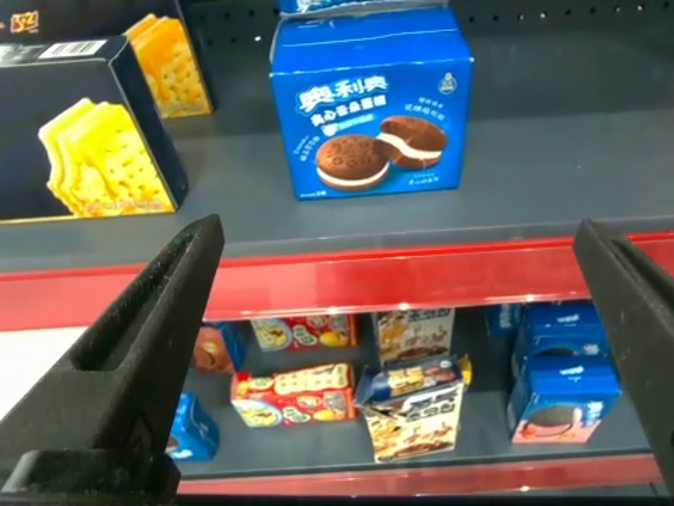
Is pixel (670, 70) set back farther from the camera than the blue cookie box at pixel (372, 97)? Yes.
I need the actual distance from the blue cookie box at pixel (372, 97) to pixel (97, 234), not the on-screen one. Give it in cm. Around 19.3 cm.
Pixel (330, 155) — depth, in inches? Around 11.1 in.
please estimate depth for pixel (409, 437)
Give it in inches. Around 20.8 in.
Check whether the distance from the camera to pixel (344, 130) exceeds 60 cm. No.
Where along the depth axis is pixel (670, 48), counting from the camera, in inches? Around 16.1 in.
